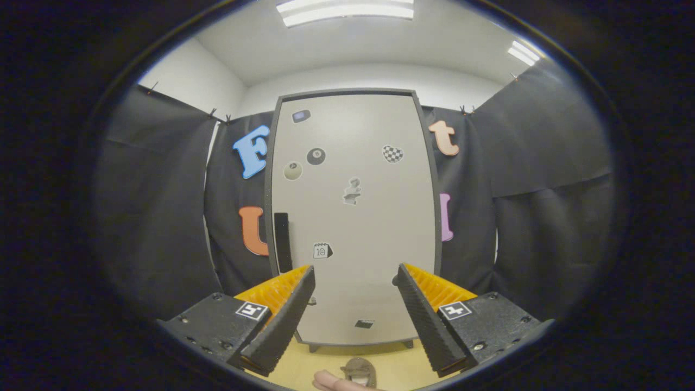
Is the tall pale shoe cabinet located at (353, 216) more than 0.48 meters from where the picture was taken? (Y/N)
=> N
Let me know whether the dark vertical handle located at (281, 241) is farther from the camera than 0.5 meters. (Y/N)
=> N
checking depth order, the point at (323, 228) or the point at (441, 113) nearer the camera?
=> The point at (323, 228)
